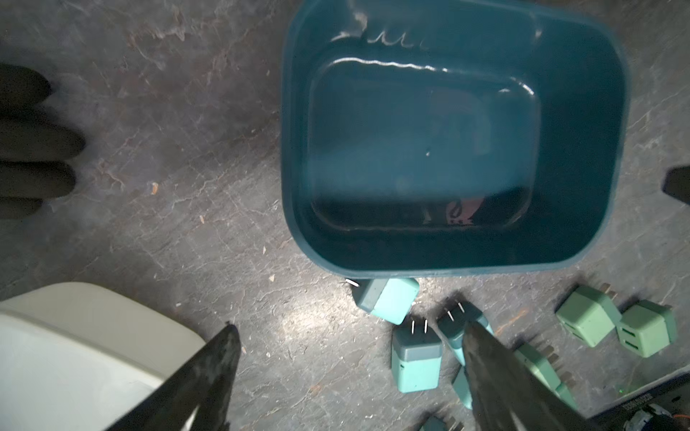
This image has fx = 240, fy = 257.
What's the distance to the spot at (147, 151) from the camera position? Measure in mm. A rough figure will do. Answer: 180 mm
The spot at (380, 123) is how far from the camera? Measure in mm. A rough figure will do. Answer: 206 mm
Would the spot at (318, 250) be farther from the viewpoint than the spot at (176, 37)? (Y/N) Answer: N
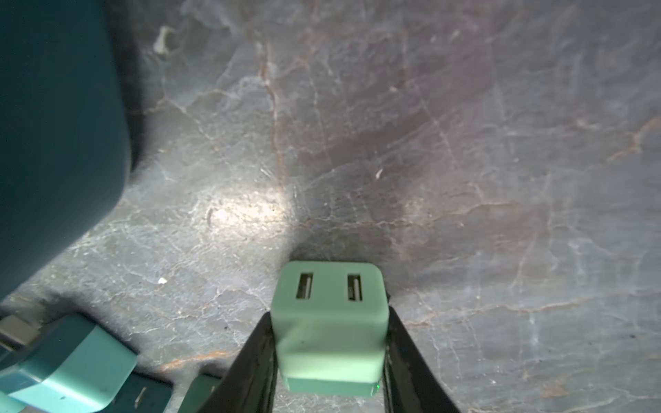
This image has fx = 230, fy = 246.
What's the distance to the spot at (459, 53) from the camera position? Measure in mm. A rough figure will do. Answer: 63 mm
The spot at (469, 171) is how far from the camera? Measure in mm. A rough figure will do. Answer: 77 mm
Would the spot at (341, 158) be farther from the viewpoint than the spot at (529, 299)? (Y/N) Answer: N
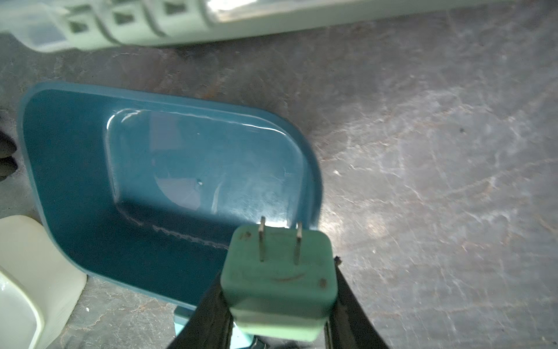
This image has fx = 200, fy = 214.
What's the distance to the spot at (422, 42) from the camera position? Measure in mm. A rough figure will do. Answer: 144 mm
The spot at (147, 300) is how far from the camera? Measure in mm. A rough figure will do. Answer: 285 mm
